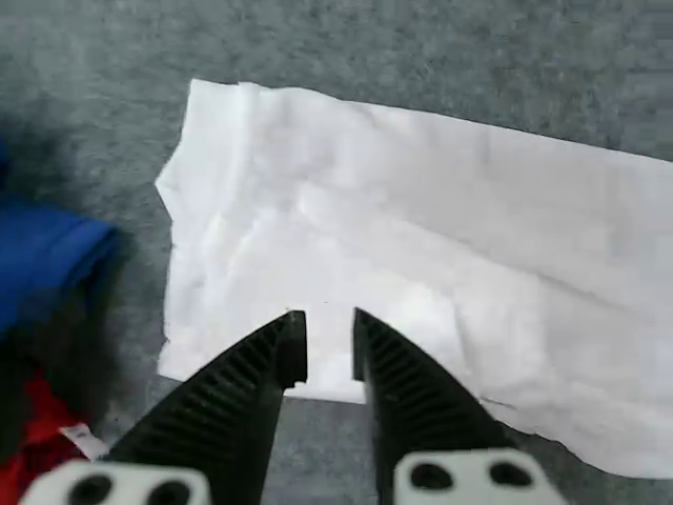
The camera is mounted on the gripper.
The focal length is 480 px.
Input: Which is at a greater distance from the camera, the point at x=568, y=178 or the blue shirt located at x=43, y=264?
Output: point at x=568, y=178
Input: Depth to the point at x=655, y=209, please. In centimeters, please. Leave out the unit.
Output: 21.2
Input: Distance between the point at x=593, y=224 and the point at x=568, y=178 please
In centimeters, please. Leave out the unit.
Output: 2.3
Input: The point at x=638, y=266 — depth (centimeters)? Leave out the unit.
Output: 21.3
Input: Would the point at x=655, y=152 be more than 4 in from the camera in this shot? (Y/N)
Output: Y.
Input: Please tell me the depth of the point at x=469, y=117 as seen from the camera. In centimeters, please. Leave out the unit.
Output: 20.7
